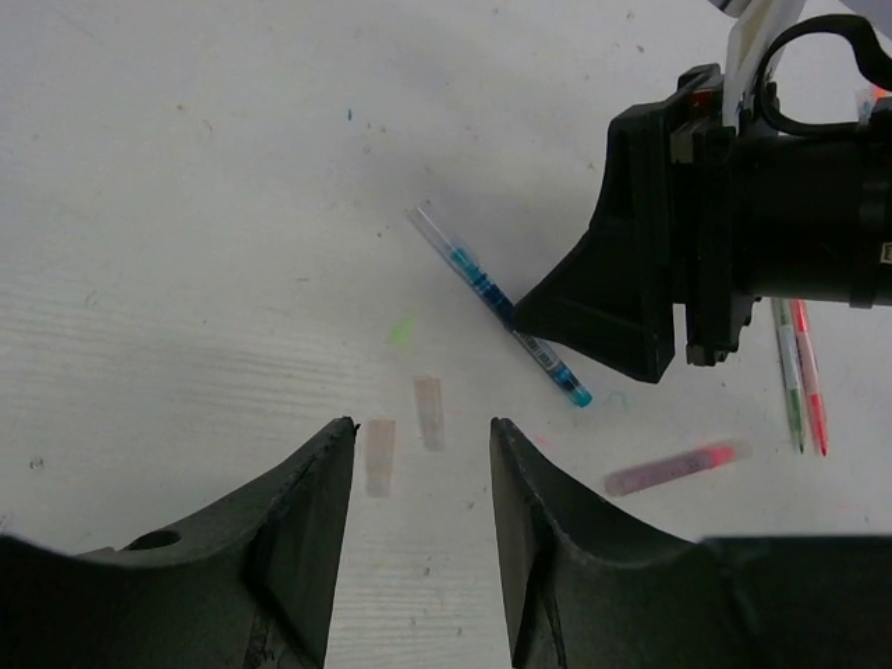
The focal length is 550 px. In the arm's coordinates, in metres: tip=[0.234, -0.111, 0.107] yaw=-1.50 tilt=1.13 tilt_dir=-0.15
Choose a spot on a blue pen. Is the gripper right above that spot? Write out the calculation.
Blue pen: at (450, 247)
Where the gripper would land: (331, 444)
Offset right in the picture ≈ 0.056 m
Offset up in the picture ≈ 0.102 m
Picture right, in the arm's axes = (cos(yaw), sin(yaw)) = (cos(-1.50), sin(-1.50)) = (0.071, -0.997)
Picture up, in the arm's axes = (-sin(yaw), cos(yaw)) = (0.997, 0.071)
Move = offset right · picture right + offset up · picture up = 0.056 · (0.071, -0.997) + 0.102 · (0.997, 0.071) = (0.106, -0.049) m
Target = tip + move = (0.234, -0.111) + (0.106, -0.049) = (0.340, -0.160) m
Distance to move = √(0.106² + (-0.049)²) = 0.117 m
Lined up (within 0.02 m)? 0.117 ≥ 0.02, so no
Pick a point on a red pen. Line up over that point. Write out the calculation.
Red pen: at (800, 317)
Where the gripper would land: (331, 444)
Offset right in the picture ≈ 0.358 m
Offset up in the picture ≈ 0.105 m
Picture right, in the arm's axes = (cos(yaw), sin(yaw)) = (cos(-1.50), sin(-1.50)) = (0.071, -0.997)
Picture up, in the arm's axes = (-sin(yaw), cos(yaw)) = (0.997, 0.071)
Move = offset right · picture right + offset up · picture up = 0.358 · (0.071, -0.997) + 0.105 · (0.997, 0.071) = (0.130, -0.349) m
Target = tip + move = (0.234, -0.111) + (0.130, -0.349) = (0.364, -0.460) m
Distance to move = √(0.130² + (-0.349)²) = 0.372 m
Already lined up (within 0.02 m)? 0.372 ≥ 0.02, so no
